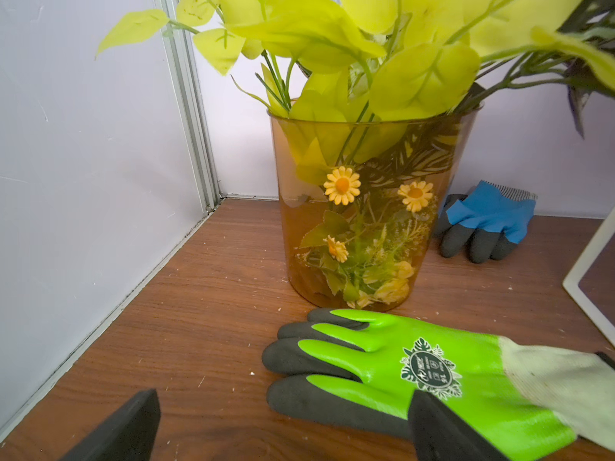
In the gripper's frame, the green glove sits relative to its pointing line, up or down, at 7.5 cm down.
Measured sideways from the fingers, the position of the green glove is 17.3 cm right.
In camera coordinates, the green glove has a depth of 17.4 cm.
